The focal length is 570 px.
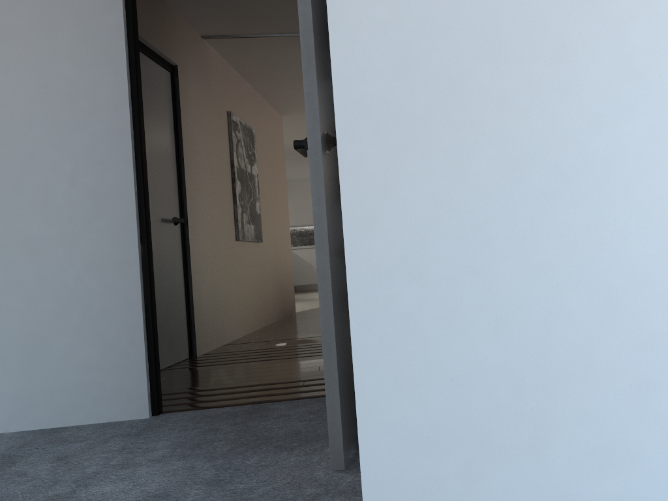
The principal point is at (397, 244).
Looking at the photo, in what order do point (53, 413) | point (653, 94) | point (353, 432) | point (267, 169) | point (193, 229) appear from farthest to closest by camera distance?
point (267, 169) → point (193, 229) → point (53, 413) → point (353, 432) → point (653, 94)

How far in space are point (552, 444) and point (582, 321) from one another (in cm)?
23

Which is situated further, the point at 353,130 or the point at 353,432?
the point at 353,432

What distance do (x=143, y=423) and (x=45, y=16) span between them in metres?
1.75

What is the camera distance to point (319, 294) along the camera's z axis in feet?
5.43

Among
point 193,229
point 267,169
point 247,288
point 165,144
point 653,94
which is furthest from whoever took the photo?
point 267,169

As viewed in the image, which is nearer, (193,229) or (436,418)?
(436,418)

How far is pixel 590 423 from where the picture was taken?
104 centimetres

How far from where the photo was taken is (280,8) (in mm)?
4238

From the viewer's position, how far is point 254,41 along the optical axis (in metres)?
4.83

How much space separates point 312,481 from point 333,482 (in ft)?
0.20

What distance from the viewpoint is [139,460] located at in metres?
1.87

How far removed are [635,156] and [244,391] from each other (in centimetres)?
229

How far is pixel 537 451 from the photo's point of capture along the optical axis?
104cm

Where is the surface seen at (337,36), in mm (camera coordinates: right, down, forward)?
(-110, -388, 1067)

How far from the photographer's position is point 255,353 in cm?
405

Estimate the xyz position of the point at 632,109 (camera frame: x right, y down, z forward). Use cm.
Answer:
(43, -25, 104)

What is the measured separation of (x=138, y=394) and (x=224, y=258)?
8.01ft

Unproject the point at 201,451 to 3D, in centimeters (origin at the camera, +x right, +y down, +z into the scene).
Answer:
(-65, 69, 192)

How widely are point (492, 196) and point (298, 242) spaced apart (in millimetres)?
12547

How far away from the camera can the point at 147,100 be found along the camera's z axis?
3.71 metres

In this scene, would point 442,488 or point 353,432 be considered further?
point 353,432

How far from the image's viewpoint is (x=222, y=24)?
14.6 feet
